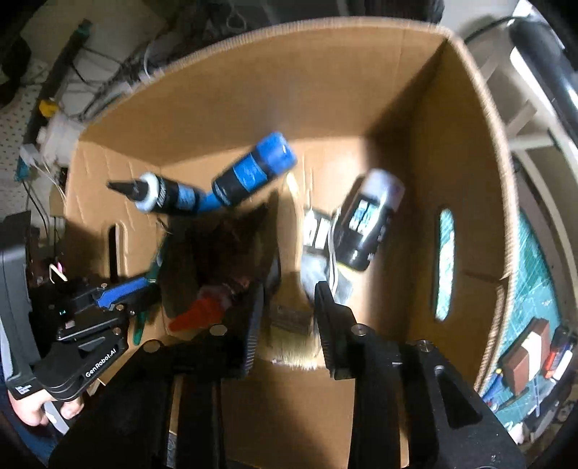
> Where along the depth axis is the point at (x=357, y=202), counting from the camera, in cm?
Approximately 18.2cm.
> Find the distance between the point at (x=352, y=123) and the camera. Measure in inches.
Approximately 7.2in.
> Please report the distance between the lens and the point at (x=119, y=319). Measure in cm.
Approximately 12.0cm.
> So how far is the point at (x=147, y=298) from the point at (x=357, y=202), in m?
Approximately 0.200m.
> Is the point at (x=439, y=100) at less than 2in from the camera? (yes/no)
No.
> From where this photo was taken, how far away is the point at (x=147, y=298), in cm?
Approximately 16.0cm.
